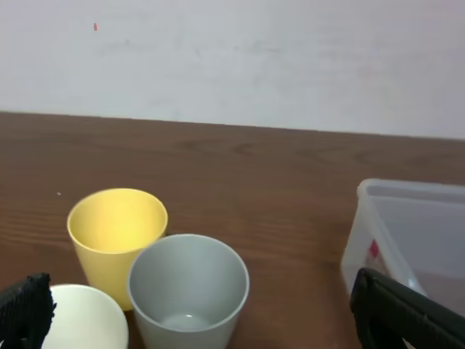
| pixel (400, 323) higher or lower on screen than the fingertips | lower |
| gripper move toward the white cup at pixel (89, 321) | left 65 millimetres, then down 93 millimetres, then forward 62 millimetres |
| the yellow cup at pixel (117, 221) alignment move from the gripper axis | left 70 millimetres, then down 90 millimetres |
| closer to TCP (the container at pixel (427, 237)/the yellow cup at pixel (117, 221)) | the yellow cup |
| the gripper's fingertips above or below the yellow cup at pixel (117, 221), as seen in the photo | below |
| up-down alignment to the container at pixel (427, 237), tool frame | down 112 millimetres |
